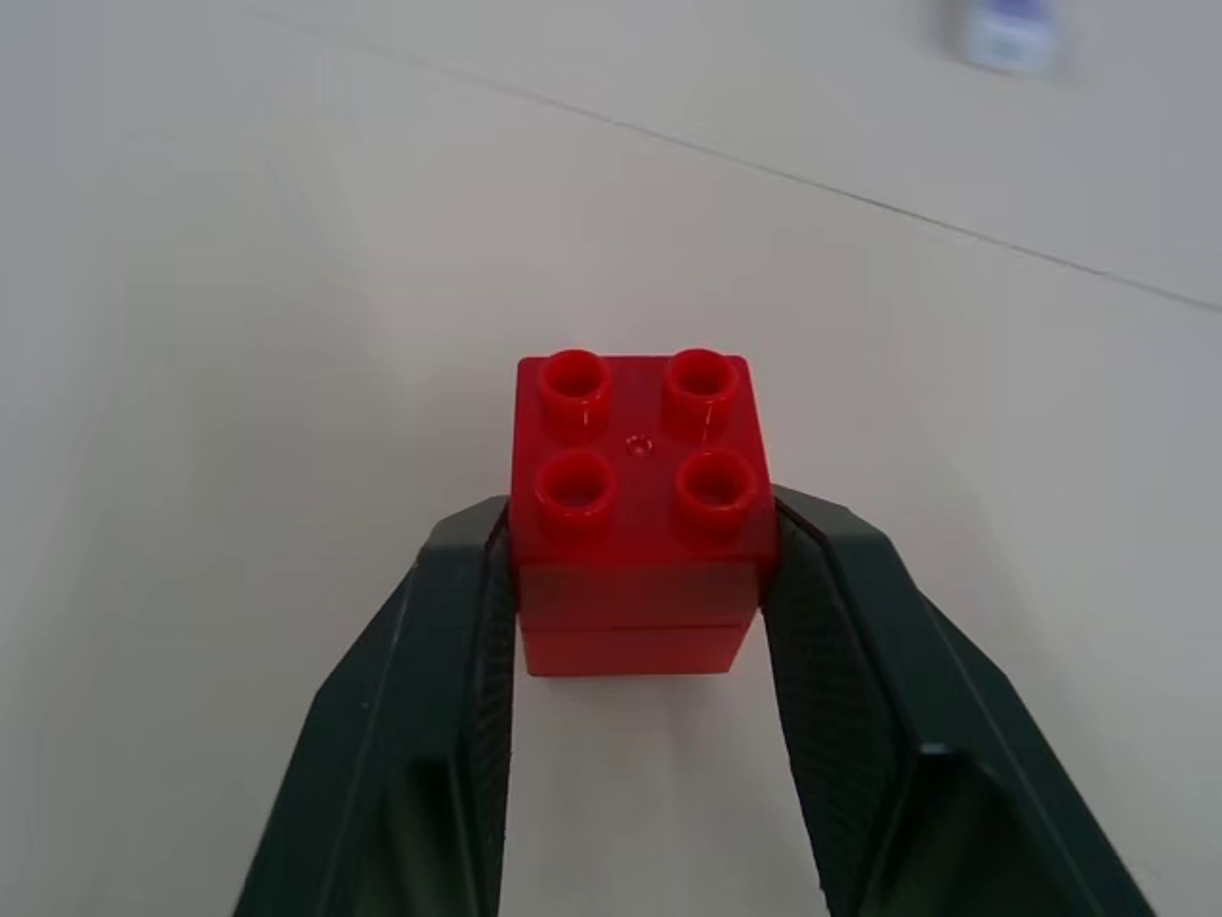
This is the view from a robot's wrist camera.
The true width of the red cube is 3.0 cm.
The estimated length of the red cube is 4.3 cm.
